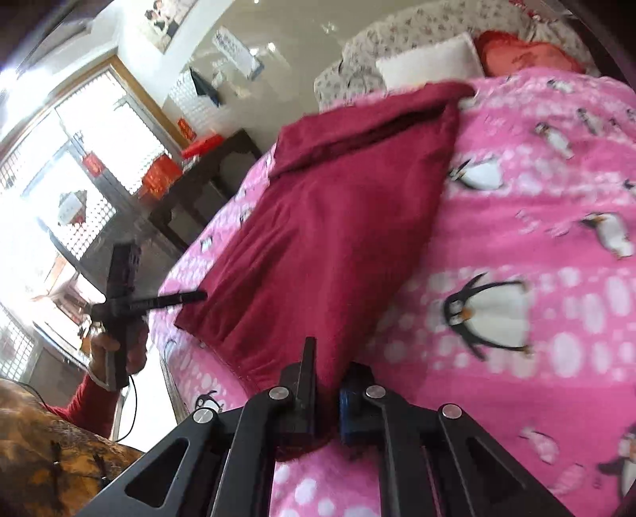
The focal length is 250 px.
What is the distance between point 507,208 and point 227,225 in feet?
1.510

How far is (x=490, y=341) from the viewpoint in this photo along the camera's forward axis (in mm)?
94

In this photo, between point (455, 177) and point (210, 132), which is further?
point (210, 132)

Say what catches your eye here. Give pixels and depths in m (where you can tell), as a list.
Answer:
- white pillow [429, 59]
- floral quilt [437, 28]
- dark wooden table [207, 175]: 1.513 m
- red cushion [528, 52]

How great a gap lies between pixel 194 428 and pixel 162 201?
1.949 meters

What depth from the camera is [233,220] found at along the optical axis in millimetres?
455

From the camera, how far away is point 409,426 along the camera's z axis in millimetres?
62

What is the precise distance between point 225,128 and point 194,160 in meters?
0.479

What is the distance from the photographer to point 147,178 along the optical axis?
155.9 cm

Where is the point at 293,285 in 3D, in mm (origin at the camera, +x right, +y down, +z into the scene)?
(-22, 3, 213)

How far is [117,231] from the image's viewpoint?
171.3 cm

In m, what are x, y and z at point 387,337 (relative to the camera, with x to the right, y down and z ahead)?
(0.037, 0.031, 0.130)

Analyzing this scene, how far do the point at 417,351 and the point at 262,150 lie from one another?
206.7cm

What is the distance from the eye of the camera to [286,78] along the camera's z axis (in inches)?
44.77

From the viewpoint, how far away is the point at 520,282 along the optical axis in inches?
3.72

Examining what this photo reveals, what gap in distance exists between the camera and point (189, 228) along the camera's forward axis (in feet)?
6.819

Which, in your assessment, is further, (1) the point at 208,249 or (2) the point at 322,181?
(1) the point at 208,249

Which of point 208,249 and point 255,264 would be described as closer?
point 255,264
